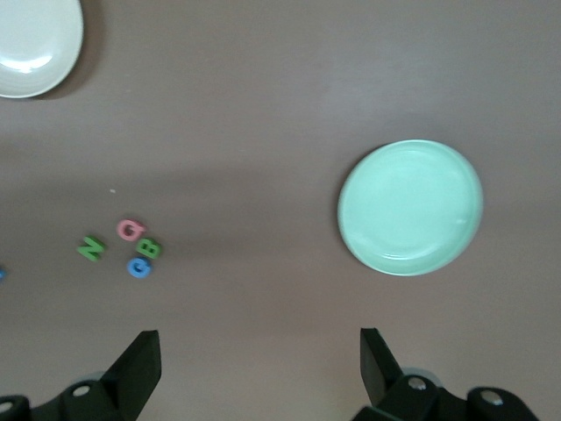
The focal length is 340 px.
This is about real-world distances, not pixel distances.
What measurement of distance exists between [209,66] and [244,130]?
0.314 feet

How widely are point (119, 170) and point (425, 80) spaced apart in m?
0.447

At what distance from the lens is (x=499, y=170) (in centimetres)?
48.6

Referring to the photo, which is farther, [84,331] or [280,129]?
[84,331]

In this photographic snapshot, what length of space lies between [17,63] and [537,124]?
2.347 ft

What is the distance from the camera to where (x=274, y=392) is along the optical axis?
57.6cm

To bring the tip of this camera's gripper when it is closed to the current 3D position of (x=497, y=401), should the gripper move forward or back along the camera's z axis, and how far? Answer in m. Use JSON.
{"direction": "back", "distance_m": 0.072}

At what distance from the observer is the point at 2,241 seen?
513 millimetres

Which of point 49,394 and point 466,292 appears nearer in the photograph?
point 466,292

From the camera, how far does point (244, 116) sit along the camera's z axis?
470 mm

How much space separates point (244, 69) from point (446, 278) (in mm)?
431

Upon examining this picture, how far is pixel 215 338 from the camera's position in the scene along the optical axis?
1.811 ft

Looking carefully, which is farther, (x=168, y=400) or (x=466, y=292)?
(x=168, y=400)

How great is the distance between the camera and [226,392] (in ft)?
1.892

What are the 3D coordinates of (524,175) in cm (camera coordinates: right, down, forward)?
(35.1, -5.2, 48.7)

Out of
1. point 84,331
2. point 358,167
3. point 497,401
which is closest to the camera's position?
point 497,401

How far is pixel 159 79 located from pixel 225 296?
330mm

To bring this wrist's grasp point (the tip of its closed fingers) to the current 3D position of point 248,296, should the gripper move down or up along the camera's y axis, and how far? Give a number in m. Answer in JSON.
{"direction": "down", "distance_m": 0.074}

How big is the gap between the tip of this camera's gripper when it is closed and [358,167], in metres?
0.340

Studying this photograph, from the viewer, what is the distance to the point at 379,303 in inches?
21.09

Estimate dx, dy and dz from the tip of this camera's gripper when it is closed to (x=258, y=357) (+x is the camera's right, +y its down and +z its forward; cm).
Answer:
(-3.0, 18.1, 39.6)

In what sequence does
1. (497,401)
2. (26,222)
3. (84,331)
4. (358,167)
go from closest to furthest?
1. (497,401)
2. (358,167)
3. (26,222)
4. (84,331)

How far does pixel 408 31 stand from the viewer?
443 mm

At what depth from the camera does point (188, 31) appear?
17.48 inches

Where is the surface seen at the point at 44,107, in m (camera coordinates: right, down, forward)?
(-0.331, -0.145, 0.467)

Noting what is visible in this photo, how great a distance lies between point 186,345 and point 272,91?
41.9 centimetres

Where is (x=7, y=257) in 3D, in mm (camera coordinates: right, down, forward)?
(-426, 70, 520)
